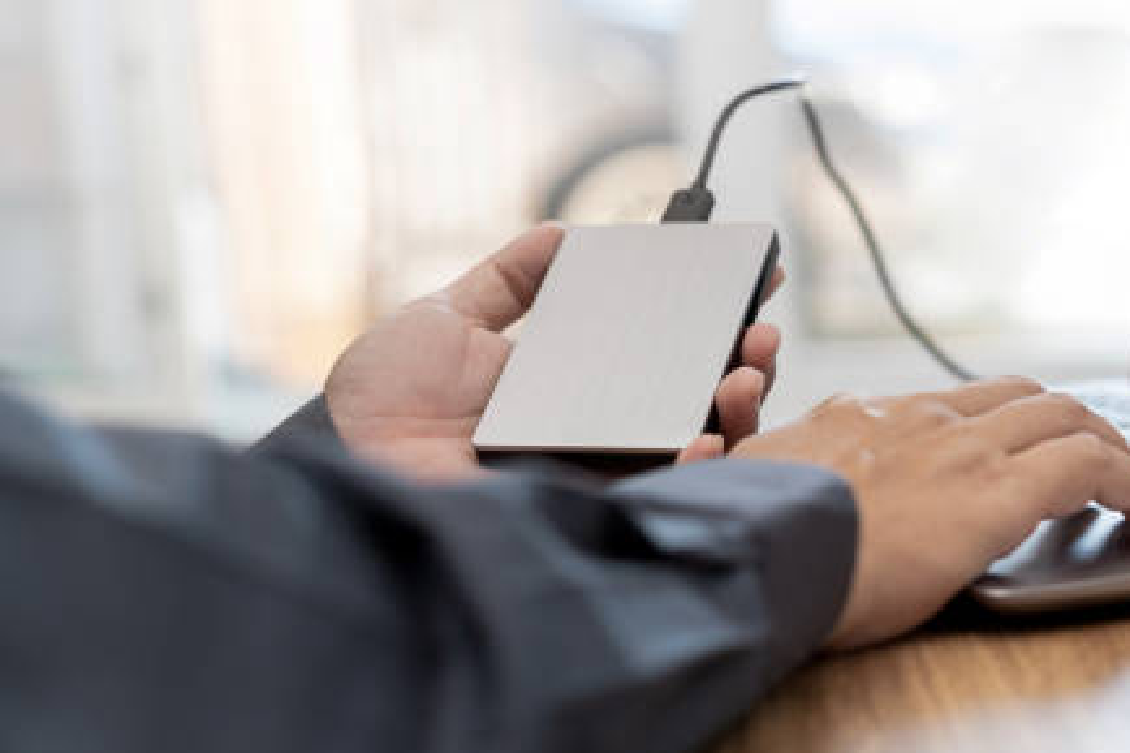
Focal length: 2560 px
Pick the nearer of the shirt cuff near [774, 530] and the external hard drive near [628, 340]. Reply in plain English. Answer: Depth-wise, of the shirt cuff near [774, 530] and the external hard drive near [628, 340], the nearer is the shirt cuff.
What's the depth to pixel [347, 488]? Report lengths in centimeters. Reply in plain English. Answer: Measured from the camera, pixel [347, 488] is 70.3cm away.
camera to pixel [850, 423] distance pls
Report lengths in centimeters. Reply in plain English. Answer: The distance from the camera to pixel [850, 423] is 88.0cm.
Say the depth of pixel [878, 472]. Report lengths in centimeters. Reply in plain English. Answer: The camera depth at pixel [878, 472] is 85.5cm.
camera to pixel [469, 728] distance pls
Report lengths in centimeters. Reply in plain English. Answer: In this image, the depth of pixel [469, 728] is roughly 67.3cm.
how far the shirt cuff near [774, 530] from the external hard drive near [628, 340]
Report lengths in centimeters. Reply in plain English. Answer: The estimated distance from the external hard drive near [628, 340] to the shirt cuff near [774, 530] is 24.4cm.
